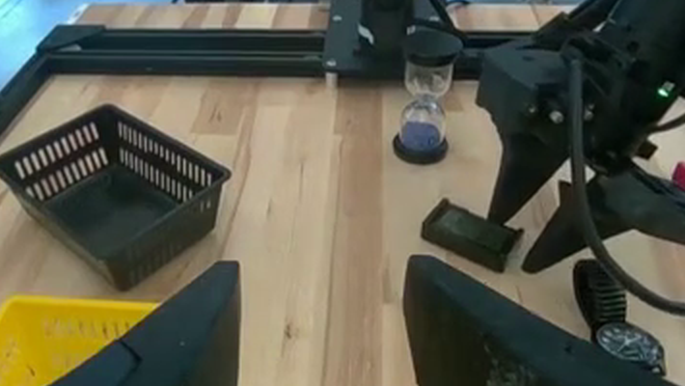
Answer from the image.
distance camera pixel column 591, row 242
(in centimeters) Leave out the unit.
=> 34.3
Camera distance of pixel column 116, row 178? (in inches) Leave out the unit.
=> 20.0
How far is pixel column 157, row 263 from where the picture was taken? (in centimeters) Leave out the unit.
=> 42.1
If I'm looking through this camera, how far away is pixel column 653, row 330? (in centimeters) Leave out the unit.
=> 40.2
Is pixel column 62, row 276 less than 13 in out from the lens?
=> No.
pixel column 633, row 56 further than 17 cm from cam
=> Yes.
